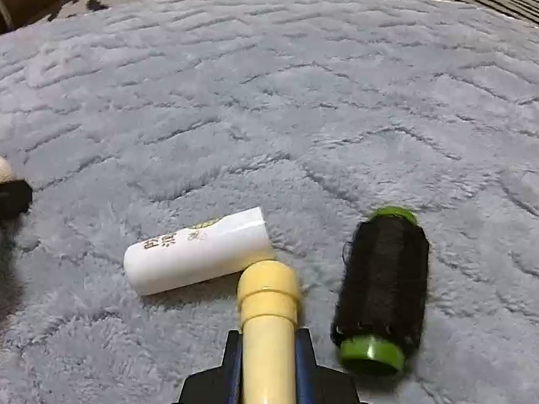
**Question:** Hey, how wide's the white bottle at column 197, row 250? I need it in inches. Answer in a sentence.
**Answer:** I'd say 0.7 in.

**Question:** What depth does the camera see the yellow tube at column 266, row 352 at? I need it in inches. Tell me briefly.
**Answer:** Looks like 4.0 in.

